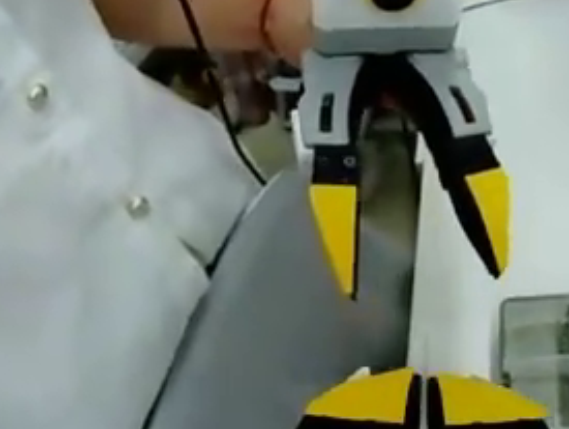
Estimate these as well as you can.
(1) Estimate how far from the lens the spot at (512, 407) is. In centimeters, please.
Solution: 8.2
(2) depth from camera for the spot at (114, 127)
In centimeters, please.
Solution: 22.7
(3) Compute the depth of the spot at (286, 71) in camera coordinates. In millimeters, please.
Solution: 1078
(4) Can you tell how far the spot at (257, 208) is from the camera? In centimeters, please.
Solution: 32.2
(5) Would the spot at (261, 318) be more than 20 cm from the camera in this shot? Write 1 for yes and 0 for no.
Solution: 1
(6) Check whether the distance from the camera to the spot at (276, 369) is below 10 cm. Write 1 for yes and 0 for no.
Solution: 0
